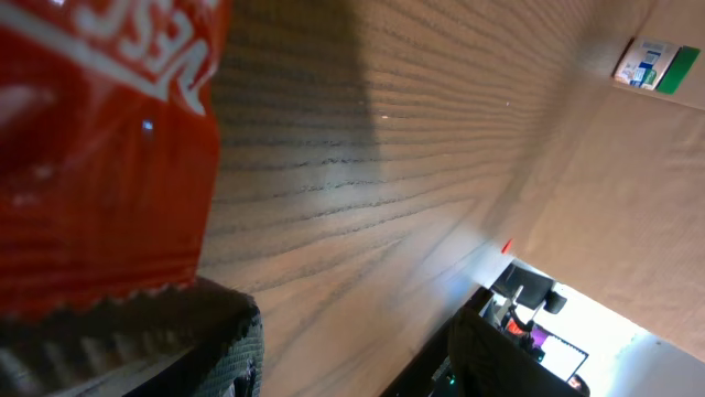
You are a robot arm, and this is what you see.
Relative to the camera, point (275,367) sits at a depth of 12.2 cm.
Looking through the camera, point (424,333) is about 30.6 cm away.
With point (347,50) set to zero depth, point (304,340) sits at 5.4 cm.
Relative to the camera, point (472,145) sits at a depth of 16.9 cm.
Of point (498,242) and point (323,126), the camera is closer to point (323,126).
